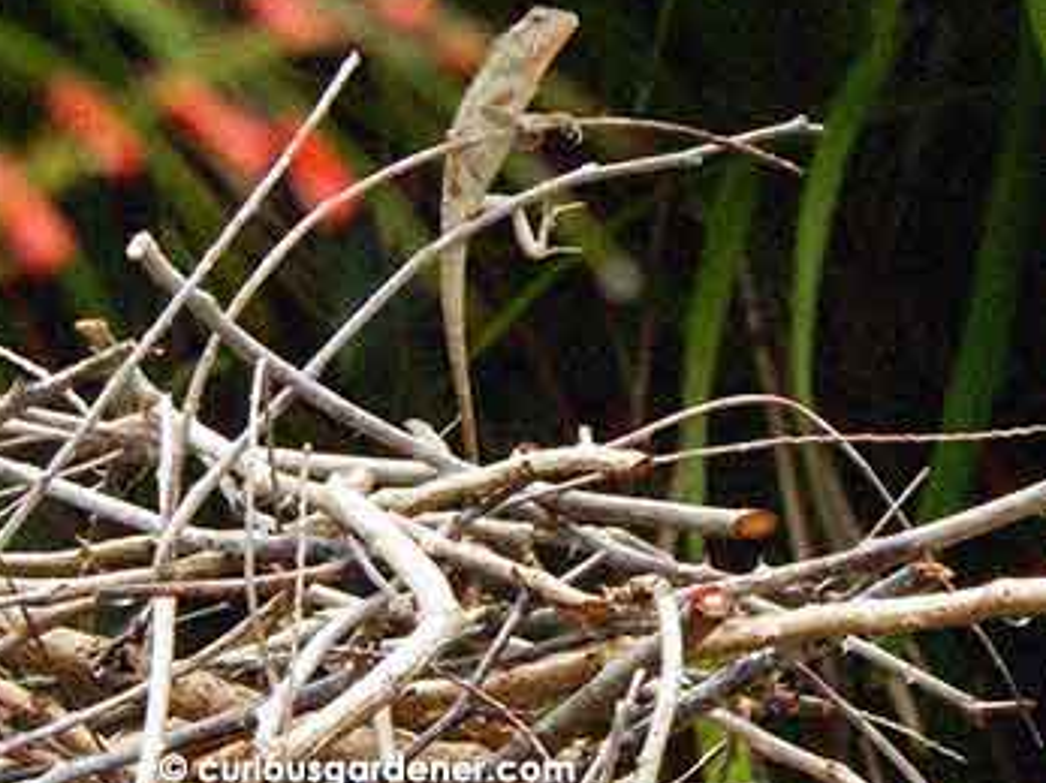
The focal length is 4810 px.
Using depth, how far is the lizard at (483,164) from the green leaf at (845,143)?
approx. 0.44 meters
